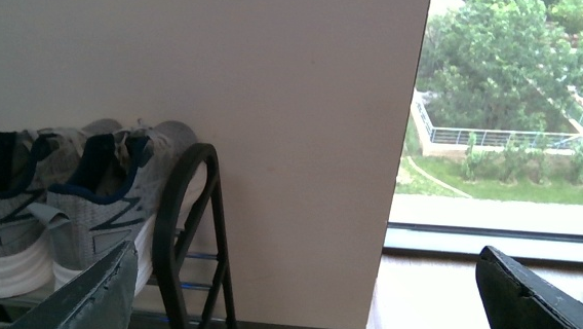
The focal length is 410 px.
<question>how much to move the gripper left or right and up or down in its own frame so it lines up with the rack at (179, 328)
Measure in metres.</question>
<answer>The gripper should go 0.098 m to the left and 0.256 m down.</answer>
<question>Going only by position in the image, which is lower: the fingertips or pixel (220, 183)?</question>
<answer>In the image, the fingertips appear lower than pixel (220, 183).</answer>
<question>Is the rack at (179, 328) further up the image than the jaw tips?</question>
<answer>No.</answer>
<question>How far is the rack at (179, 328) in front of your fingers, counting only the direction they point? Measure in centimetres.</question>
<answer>Roughly 17.9 cm ahead of the tips.</answer>
